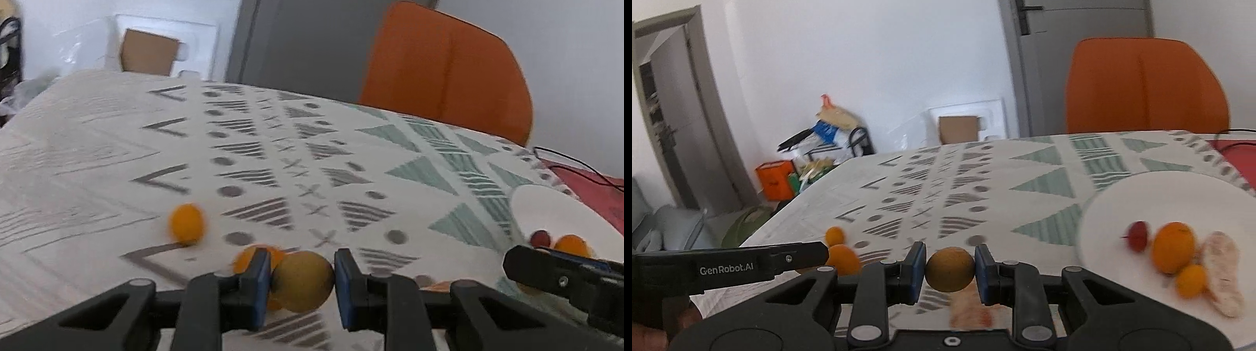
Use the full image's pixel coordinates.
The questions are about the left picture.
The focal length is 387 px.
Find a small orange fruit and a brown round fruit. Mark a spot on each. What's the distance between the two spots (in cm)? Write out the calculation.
Small orange fruit: pixel (186, 222), depth ≈ 22.7 cm
Brown round fruit: pixel (301, 281), depth ≈ 13.1 cm
Offset in the image plane ≈ 7.2 cm
Depth offset = 22.7 − 13.1 = 9.6 cm
Total distance = √(offset in the image plane² + depth offset²) = √(7.2² + 9.6²) = 12.0 cm
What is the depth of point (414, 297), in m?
0.09
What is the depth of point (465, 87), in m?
0.85
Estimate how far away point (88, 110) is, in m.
0.34
